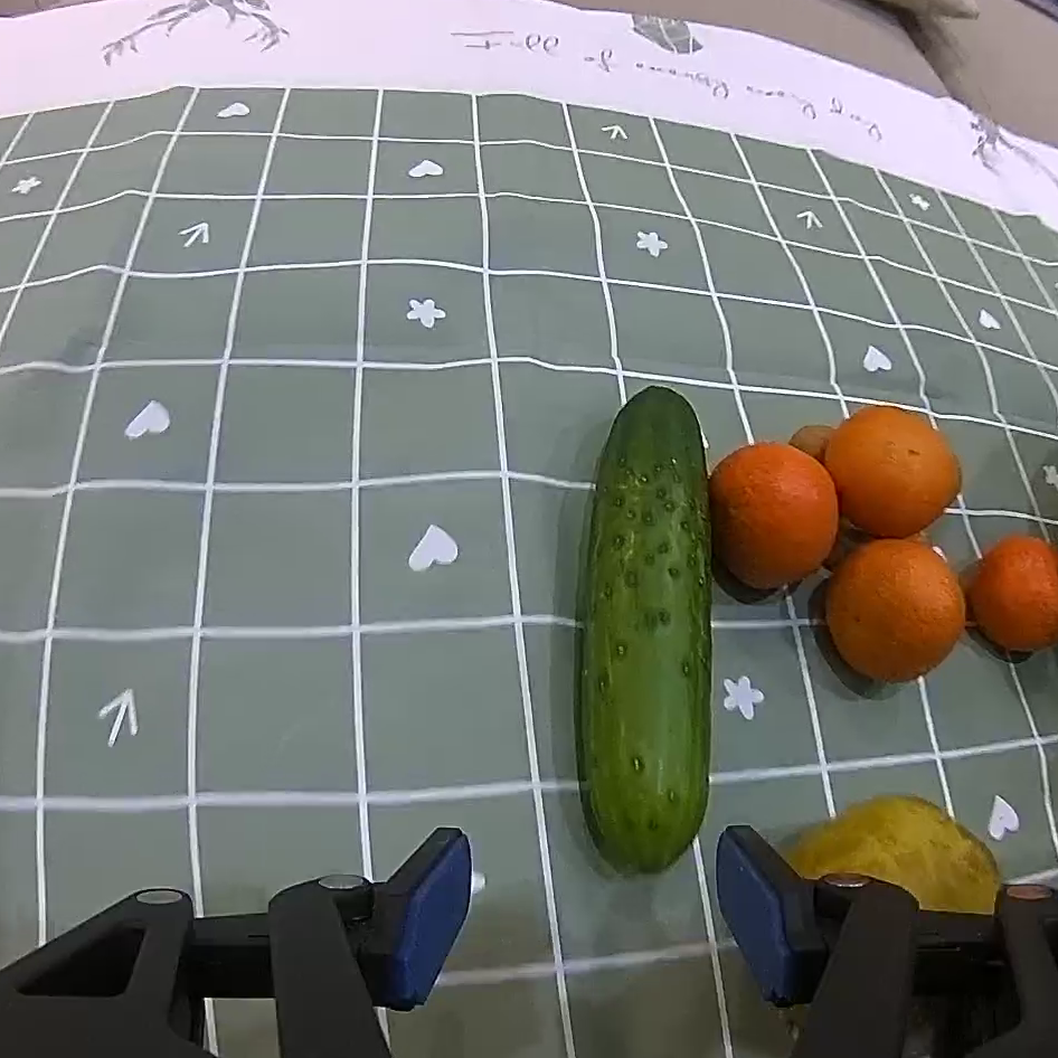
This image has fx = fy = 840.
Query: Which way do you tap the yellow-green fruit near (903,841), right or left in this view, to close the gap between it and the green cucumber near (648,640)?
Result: left
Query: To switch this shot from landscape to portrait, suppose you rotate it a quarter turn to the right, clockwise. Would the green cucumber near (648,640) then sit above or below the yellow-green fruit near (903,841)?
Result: above
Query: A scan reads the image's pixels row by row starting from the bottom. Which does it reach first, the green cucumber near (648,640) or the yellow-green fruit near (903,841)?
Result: the yellow-green fruit
